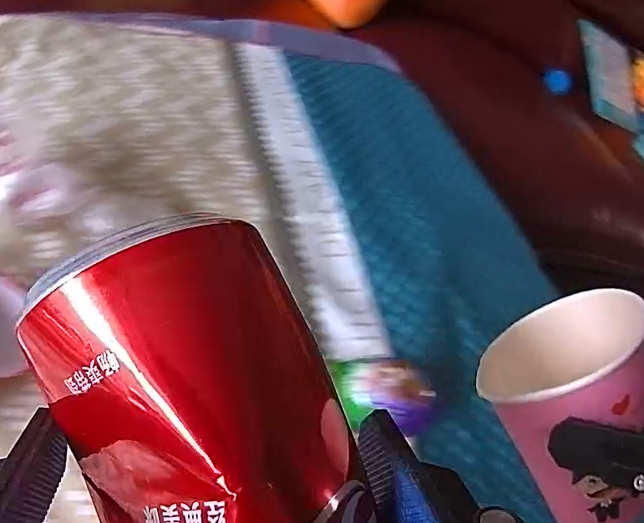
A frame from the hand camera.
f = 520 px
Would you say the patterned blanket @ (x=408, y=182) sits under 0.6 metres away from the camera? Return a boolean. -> True
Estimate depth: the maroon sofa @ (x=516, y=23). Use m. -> 1.109 metres.
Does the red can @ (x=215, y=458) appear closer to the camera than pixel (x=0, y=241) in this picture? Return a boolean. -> True
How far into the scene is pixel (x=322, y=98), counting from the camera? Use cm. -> 47.6 centimetres.
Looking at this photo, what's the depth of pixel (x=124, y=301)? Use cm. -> 7.7 centimetres.
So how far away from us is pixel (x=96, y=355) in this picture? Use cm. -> 7.6 centimetres.
